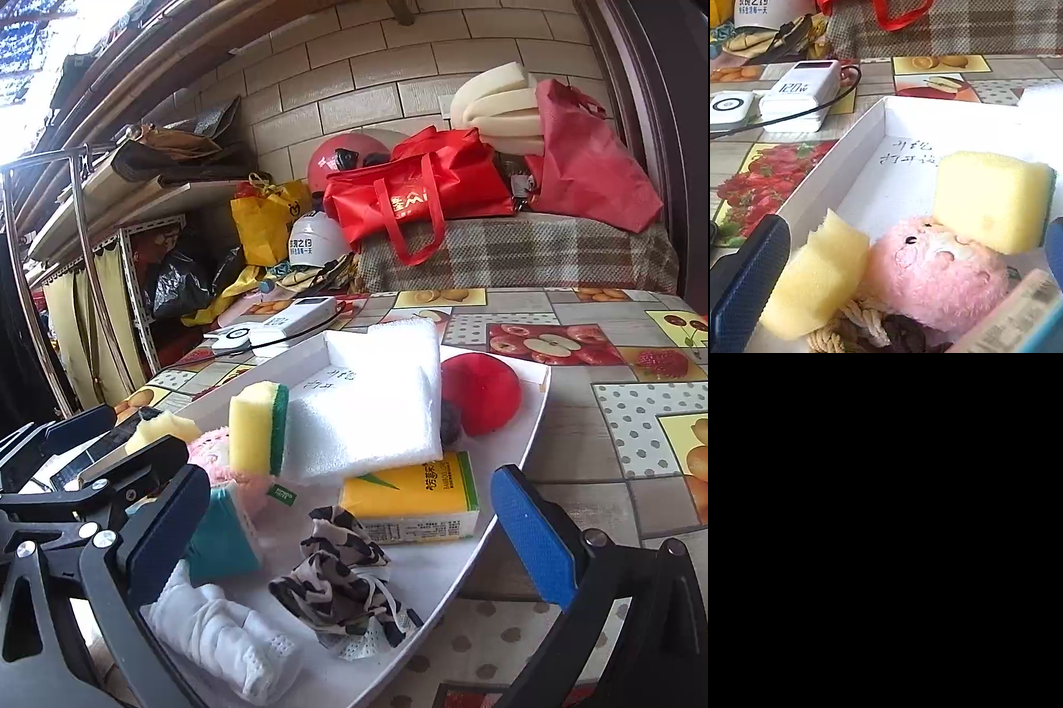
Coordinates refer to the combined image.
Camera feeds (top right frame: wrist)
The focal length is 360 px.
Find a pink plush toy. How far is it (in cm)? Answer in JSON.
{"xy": [936, 276], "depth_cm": 14.7}
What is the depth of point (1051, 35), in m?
0.722
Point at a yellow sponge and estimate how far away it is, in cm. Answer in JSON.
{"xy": [994, 200], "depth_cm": 16.1}
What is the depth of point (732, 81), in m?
0.511
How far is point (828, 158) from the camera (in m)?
0.247
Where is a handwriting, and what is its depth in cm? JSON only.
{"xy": [909, 154], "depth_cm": 32.4}
